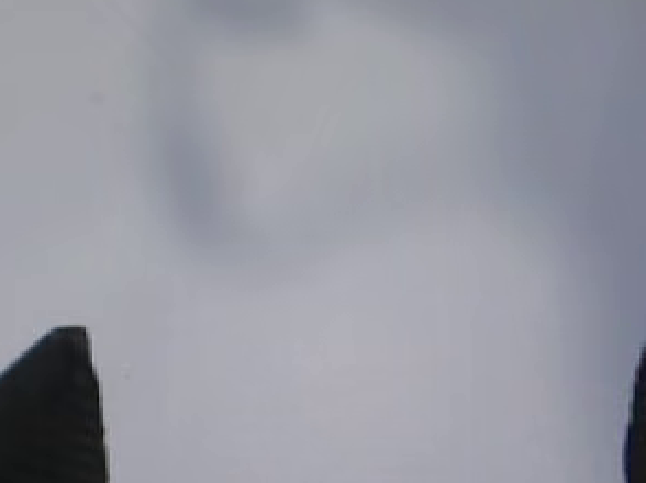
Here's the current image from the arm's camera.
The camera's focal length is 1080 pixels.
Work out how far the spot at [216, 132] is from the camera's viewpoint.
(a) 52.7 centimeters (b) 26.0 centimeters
(b)
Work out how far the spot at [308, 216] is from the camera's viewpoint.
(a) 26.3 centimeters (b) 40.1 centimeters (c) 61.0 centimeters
(a)
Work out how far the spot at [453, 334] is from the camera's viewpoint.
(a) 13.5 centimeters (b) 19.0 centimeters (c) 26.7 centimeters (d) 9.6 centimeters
(c)
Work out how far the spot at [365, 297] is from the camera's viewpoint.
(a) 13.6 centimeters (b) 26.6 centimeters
(b)
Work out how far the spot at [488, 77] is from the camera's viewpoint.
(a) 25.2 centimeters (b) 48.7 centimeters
(a)
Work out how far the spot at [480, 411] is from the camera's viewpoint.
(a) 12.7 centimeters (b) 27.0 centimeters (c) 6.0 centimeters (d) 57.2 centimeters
(b)
